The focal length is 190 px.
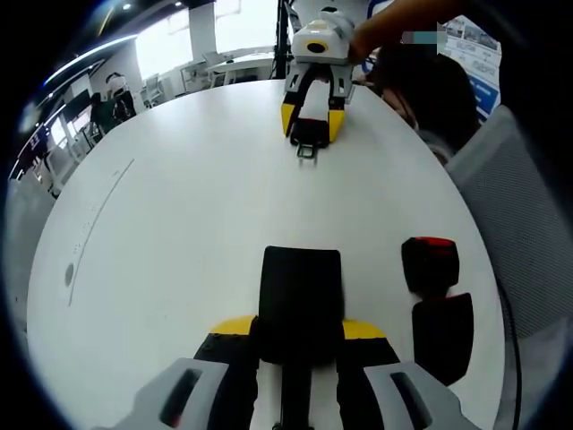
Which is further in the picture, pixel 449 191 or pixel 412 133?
pixel 412 133

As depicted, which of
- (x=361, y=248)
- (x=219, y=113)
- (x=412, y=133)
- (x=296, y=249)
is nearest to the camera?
(x=296, y=249)

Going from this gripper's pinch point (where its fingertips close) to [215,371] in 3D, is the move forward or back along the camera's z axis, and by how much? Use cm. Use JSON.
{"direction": "back", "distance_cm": 6.5}

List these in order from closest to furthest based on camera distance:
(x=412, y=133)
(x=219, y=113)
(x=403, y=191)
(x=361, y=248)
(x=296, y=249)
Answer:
(x=296, y=249) < (x=361, y=248) < (x=403, y=191) < (x=412, y=133) < (x=219, y=113)

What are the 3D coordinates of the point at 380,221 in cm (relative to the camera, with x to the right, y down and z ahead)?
(8.1, -0.6, 16.9)

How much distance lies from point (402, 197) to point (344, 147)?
0.344ft

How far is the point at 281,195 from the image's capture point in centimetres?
18.6

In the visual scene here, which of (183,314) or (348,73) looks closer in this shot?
(183,314)

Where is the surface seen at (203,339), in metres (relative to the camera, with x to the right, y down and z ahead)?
(-0.068, 0.084, 0.112)

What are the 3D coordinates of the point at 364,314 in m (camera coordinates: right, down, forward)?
(0.052, 0.065, 0.123)

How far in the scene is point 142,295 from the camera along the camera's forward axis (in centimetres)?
12.6

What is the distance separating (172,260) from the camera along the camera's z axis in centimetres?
14.7

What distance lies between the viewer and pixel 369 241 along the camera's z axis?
157mm

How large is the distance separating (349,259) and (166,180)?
24.4cm

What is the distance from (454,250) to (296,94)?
0.874 ft

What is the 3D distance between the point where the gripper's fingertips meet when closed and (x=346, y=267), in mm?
55

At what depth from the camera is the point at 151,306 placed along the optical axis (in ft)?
0.40

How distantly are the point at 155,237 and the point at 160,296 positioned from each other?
66 mm

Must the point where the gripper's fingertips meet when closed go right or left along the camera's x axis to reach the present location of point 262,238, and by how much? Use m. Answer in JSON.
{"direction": "left", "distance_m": 0.031}

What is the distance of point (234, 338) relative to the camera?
0.08 m

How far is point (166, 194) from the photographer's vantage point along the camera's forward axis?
19.3 centimetres

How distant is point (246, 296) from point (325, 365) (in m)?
0.08

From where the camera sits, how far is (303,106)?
0.32 metres

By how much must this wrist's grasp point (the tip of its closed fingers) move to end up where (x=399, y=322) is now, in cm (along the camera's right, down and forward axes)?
(7.8, 1.5, 0.2)

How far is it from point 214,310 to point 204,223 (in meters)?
0.08

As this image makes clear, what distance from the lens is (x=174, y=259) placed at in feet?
0.48

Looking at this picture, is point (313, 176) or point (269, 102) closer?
point (313, 176)
